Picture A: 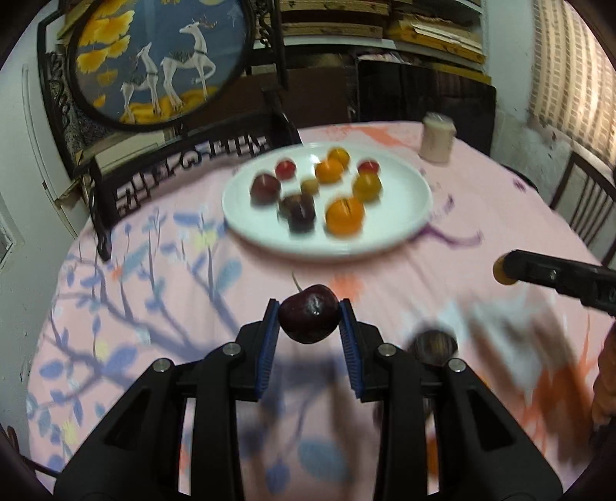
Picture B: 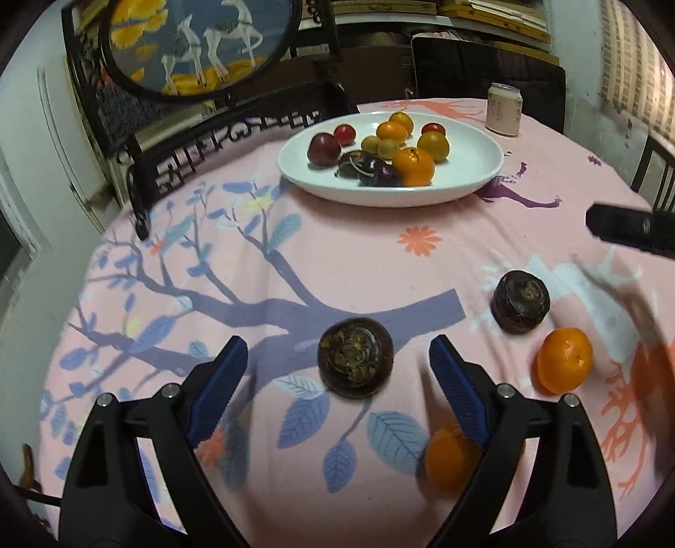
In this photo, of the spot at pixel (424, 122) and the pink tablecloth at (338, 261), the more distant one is the spot at pixel (424, 122).
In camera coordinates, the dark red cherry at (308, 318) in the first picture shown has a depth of 11 cm.
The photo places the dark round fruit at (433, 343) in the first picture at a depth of 14 cm.
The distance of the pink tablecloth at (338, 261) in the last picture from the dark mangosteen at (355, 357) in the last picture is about 9 cm.
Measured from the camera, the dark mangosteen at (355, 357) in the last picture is 12 cm away.
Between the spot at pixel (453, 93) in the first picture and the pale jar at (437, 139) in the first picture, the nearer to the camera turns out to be the pale jar at (437, 139) in the first picture.
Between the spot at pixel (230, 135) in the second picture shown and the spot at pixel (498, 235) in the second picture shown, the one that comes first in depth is the spot at pixel (498, 235) in the second picture shown.
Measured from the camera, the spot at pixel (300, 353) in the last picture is 15 cm away.
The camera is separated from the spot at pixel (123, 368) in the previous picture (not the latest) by 15 cm.
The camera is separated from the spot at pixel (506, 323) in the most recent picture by 13 cm.
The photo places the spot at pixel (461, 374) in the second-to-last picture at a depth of 6 cm.
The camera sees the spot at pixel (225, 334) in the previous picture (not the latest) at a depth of 18 cm.
